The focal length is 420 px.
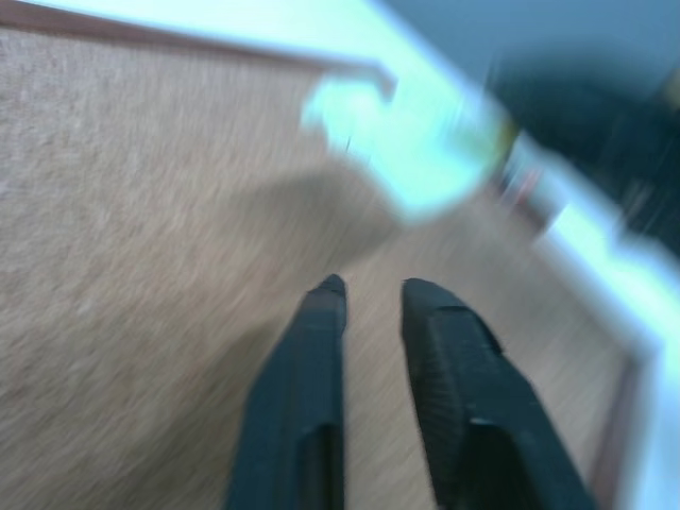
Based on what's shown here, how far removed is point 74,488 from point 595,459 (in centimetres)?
18.8

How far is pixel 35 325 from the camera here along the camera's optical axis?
0.09 metres

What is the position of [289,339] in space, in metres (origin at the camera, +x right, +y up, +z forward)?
(-0.009, -0.015, 0.076)

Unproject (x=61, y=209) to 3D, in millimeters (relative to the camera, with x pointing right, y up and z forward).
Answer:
(-75, 13, 111)

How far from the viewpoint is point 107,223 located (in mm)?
116

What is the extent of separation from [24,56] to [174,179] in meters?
0.06

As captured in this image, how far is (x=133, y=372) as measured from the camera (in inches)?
3.77

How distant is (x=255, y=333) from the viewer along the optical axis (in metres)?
0.12

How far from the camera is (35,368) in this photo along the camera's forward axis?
0.09m

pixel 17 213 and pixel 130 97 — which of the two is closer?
pixel 17 213

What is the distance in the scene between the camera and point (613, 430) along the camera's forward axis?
0.639ft

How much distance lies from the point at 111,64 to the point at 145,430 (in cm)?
14.2

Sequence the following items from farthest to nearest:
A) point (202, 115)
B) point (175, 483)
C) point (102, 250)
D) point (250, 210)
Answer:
point (202, 115) → point (250, 210) → point (102, 250) → point (175, 483)

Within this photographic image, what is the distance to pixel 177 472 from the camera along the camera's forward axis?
0.290ft

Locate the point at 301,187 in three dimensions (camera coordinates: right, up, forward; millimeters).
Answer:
(-17, 30, 179)

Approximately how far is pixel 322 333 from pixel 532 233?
27.9 cm

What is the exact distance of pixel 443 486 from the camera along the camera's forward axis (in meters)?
0.06

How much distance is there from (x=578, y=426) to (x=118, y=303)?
0.617 feet

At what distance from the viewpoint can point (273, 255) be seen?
14.4 cm

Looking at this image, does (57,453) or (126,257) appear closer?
(57,453)

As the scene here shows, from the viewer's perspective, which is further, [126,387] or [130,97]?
[130,97]

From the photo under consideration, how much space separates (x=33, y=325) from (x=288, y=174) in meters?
0.11

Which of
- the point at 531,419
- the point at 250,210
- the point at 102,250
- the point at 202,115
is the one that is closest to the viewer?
the point at 531,419
